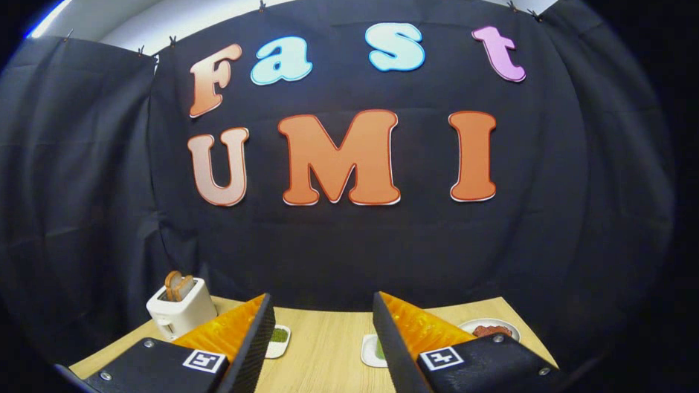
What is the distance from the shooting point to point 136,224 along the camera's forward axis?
73.1 centimetres

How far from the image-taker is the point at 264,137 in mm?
726

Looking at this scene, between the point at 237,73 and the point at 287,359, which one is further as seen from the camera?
the point at 237,73

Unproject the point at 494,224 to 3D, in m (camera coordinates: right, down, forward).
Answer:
(0.469, 0.101, 0.679)

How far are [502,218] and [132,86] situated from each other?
64.41 inches

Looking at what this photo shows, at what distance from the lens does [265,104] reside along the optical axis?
2.312ft

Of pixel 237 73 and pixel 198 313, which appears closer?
pixel 198 313

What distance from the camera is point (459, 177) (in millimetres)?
669

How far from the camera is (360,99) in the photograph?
2.180 feet

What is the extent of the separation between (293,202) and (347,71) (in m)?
0.50

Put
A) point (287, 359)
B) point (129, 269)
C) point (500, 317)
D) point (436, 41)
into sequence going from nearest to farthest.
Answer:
point (287, 359), point (500, 317), point (436, 41), point (129, 269)

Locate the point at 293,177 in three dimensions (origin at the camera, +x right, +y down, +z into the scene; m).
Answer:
(-0.172, -0.066, 0.735)

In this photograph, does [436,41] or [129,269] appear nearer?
[436,41]

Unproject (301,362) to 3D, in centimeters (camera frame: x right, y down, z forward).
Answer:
(-10.2, 46.7, 45.2)

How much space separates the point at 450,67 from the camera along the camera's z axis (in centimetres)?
60.6

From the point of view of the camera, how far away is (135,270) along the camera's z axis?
2.284 ft

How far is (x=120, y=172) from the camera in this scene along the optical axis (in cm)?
67.3

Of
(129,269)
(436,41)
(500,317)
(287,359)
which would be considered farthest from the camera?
(129,269)

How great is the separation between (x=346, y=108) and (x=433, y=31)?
0.45m

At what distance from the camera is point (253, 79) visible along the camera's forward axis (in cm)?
69.6

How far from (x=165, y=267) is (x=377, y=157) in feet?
3.37

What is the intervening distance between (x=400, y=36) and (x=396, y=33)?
1.8 centimetres

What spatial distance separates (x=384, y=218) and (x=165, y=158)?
918 mm
